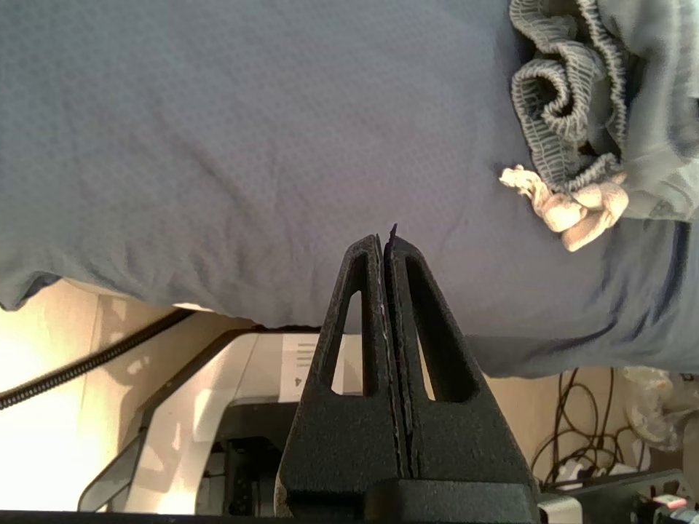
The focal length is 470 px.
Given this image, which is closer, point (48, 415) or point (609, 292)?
point (609, 292)

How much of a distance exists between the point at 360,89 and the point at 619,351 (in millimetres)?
472

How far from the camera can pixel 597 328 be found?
542 millimetres

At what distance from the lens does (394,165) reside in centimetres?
38.6

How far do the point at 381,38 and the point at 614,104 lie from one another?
0.21 m

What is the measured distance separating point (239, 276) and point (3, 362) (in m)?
0.60

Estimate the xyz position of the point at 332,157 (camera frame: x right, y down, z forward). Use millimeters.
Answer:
(-14, -79, 361)

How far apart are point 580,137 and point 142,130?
34.6cm

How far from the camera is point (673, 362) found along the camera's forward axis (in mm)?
686

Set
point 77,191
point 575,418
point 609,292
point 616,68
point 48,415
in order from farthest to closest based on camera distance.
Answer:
point 575,418 → point 48,415 → point 609,292 → point 616,68 → point 77,191

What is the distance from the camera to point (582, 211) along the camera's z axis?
0.44 m

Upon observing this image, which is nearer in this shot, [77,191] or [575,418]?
[77,191]

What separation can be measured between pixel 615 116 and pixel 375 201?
22.3 cm

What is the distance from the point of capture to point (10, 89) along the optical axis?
26.9cm

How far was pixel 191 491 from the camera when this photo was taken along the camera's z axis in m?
0.63

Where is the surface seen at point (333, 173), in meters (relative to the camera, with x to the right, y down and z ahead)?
(-0.013, -0.067, 0.362)

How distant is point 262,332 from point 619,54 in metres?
0.52

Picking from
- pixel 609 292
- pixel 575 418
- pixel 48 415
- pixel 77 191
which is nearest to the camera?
pixel 77 191

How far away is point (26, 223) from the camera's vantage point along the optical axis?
0.30 metres

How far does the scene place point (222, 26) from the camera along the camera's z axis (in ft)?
1.05

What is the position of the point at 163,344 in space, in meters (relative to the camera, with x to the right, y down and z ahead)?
(-0.336, 0.149, 0.844)

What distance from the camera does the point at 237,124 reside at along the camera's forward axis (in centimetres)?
32.4

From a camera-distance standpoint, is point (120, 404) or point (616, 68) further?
point (120, 404)
